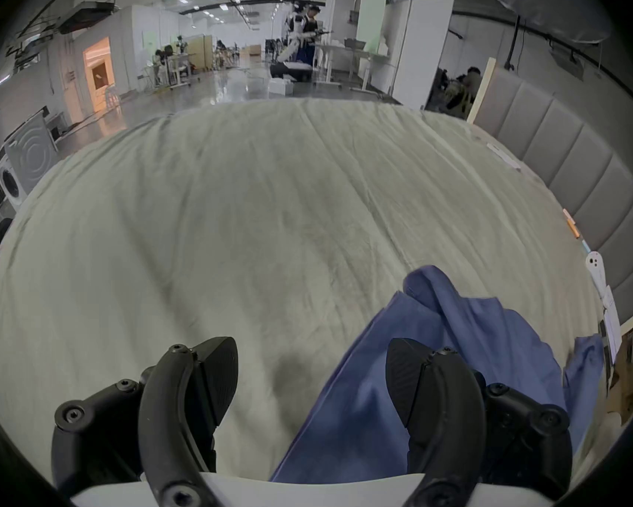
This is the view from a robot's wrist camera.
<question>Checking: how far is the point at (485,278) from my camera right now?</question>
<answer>21 cm</answer>
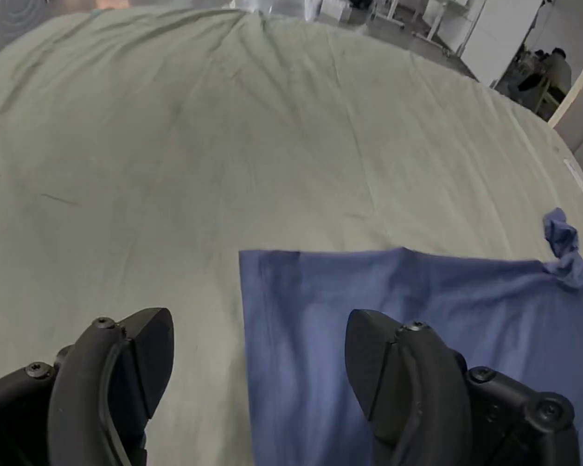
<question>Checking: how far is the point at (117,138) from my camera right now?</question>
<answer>22 cm</answer>
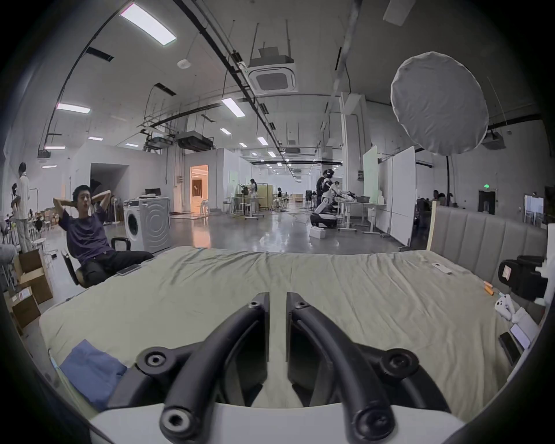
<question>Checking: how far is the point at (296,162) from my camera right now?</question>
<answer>699 cm</answer>
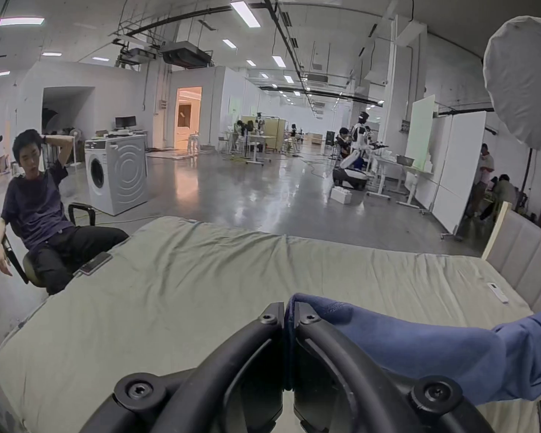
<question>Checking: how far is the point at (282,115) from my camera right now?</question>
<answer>665 cm</answer>
